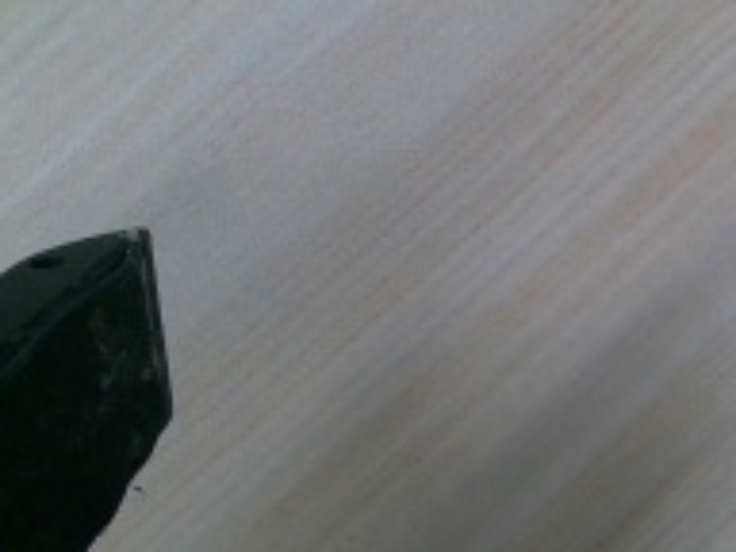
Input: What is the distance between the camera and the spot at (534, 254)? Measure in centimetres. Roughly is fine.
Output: 13 centimetres
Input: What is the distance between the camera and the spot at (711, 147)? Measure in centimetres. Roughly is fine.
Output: 13 centimetres
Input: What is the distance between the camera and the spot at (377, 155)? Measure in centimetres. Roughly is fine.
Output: 14 centimetres
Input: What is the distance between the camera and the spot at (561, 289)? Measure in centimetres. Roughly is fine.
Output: 13 centimetres
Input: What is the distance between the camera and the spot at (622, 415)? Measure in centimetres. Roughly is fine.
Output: 13 centimetres
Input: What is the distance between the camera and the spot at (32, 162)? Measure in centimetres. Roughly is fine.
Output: 14 centimetres
